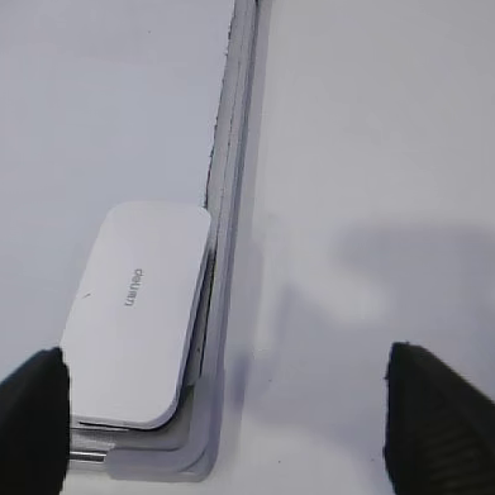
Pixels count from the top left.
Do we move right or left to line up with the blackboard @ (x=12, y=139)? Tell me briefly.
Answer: Hmm, left.
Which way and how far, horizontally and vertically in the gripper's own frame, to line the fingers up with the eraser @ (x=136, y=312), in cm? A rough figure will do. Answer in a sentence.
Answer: To center the eraser @ (x=136, y=312) on the tool axis, the gripper moves 4 cm left and 8 cm down.
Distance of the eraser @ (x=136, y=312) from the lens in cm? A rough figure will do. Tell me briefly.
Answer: Roughly 31 cm from the viewpoint.
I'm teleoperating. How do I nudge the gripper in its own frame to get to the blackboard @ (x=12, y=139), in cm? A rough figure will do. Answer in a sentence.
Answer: It's 14 cm left, 3 cm down and 33 cm forward.
